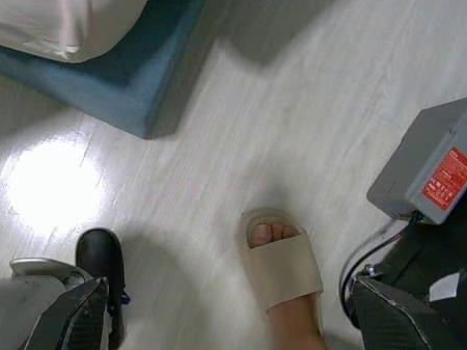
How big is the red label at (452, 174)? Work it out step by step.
Physical size ≈ 7.9 cm
Edge pixels: (433, 202), (465, 157)
Size in pixels = √((465 − 433)² + (202 − 157)²) = 55 px
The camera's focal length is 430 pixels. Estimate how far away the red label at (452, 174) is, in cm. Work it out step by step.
Distance from the camera = focal length × physical size / size in pixels = 430 × 7.9 / 55 = 61.8 cm
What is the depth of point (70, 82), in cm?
47.5
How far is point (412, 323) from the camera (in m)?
0.086
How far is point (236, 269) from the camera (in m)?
0.728
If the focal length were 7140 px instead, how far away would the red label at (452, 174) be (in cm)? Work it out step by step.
Distance from the camera = focal length × physical size / size in pixels = 7140 × 7.9 / 55 = 1025.6 cm
